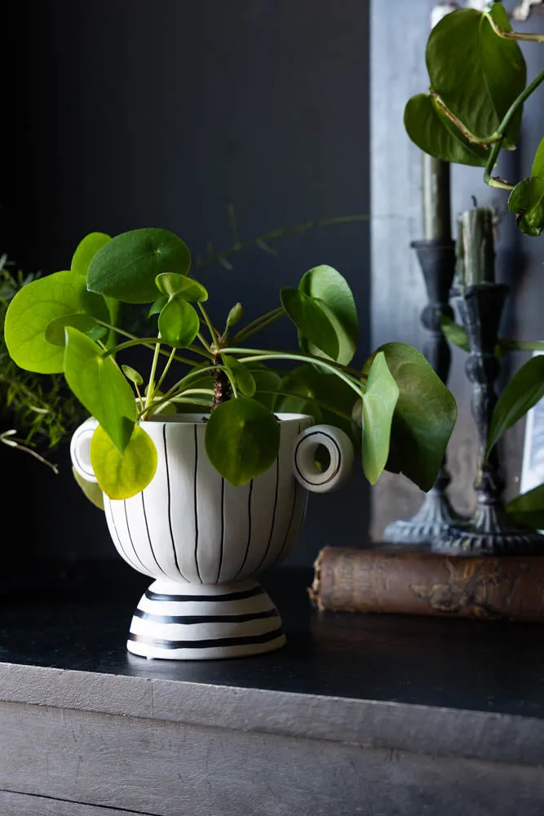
To fit around the green candle at [436, 199], the fingers should spread 2 cm.
The white vase with black stripes at [213, 536] is roughly 18 cm across.
Depth comparison of the pilea plant at [221, 365] and the pewter candle holder at [440, 361]: the farther is the pewter candle holder.
The overall length of the pewter candle holder at [440, 361] works out to 25 cm.
At full length, the pilea plant at [221, 365] measures close to 29 cm.
In camera coordinates, the white vase with black stripes at [213, 536] has a depth of 95 cm.
The camera sees the green candle at [436, 199] at a depth of 119 cm.
